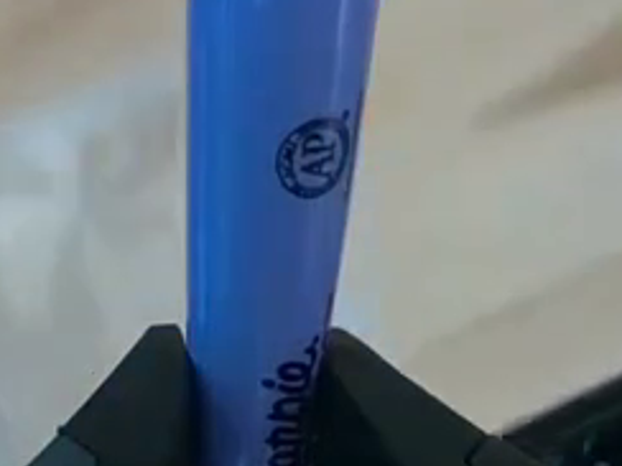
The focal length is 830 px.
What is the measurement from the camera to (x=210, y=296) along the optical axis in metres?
0.082

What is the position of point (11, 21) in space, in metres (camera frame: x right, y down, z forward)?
(-0.094, -0.067, 0.248)

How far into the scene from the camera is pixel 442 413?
8.3 cm

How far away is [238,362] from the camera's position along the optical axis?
8.4 centimetres

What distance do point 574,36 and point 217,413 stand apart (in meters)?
0.241

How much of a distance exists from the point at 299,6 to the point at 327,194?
0.018 meters

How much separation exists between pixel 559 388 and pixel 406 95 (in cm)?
13.6

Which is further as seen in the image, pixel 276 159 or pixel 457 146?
pixel 457 146

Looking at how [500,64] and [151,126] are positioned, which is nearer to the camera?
[151,126]

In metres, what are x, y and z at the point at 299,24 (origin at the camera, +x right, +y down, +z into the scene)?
(-0.001, -0.017, 0.069)

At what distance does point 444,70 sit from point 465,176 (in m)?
0.039

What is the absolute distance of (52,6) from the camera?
0.817 feet

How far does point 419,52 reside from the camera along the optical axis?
28.1 cm

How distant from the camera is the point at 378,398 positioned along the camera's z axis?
8.5cm

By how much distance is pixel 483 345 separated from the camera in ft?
1.068

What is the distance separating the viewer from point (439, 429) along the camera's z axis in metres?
0.079

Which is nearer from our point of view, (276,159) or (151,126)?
(276,159)
